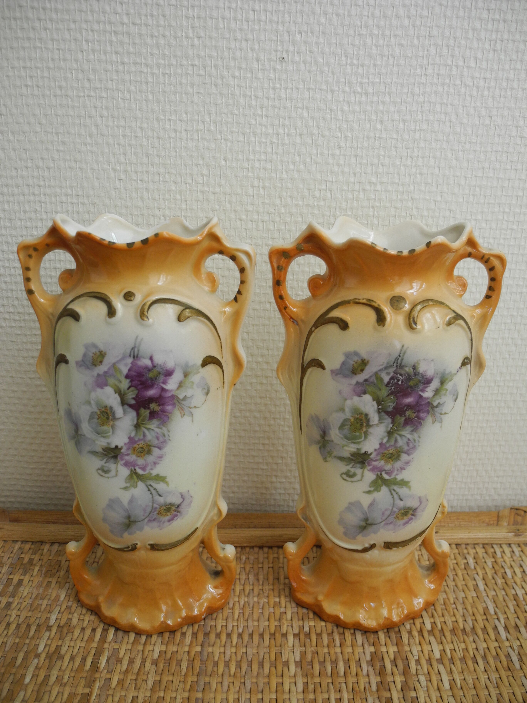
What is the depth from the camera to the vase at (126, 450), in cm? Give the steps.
Edges: (171, 218), (150, 634)
Real size across the view ≈ 24.2 cm
Size in pixels = sqrt((171 - 150)^2 + (634 - 218)^2) = 417 px
Focal length ≈ 570 px
Depth = focal length * real size / size in pixels = 570 * 24.2 / 417 = 33.1 cm
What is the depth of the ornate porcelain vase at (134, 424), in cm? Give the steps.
Edges: (134, 226), (134, 632)
Real size across the view ≈ 23.6 cm
Size in pixels = 632 - 226 = 406 px
Depth = focal length * real size / size in pixels = 570 * 23.6 / 406 = 33.1 cm
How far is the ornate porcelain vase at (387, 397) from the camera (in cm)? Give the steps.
Edges: (397, 224), (379, 629)
Real size across the view ≈ 23.8 cm
Size in pixels = sqrt((397 - 379)^2 + (629 - 224)^2) = 405 px
Depth = focal length * real size / size in pixels = 570 * 23.8 / 405 = 33.5 cm
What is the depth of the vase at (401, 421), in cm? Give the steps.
Edges: (396, 225), (396, 626)
Real size across the view ≈ 23.6 cm
Size in pixels = 626 - 225 = 401 px
Depth = focal length * real size / size in pixels = 570 * 23.6 / 401 = 33.5 cm
